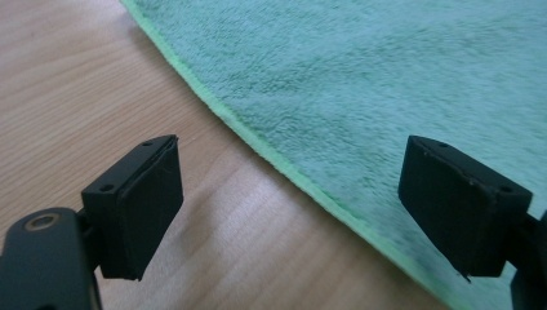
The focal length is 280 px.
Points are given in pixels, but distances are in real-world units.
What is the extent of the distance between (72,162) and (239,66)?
0.292 feet

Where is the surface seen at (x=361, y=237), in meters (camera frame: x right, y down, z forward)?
(0.033, 0.030, 0.103)

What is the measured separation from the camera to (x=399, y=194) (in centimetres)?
10.0

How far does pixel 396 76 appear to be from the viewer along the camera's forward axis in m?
0.141

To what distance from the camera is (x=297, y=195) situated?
11.6 centimetres

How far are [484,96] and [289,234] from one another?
11.5 centimetres

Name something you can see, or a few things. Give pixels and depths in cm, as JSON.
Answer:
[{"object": "hem", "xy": [278, 160], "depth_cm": 11.4}]

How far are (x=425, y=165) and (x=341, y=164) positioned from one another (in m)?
0.032

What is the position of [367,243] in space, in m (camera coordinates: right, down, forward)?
(0.035, 0.033, 0.105)

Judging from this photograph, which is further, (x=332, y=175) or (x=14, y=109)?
(x=14, y=109)

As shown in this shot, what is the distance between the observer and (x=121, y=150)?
12.7 centimetres

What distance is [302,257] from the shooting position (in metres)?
0.107

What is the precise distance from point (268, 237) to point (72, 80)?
130 millimetres

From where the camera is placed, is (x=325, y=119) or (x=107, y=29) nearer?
(x=325, y=119)

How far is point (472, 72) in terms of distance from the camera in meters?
0.144

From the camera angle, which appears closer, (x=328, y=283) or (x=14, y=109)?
(x=328, y=283)

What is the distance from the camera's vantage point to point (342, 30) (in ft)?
0.521

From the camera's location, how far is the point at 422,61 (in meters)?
0.148
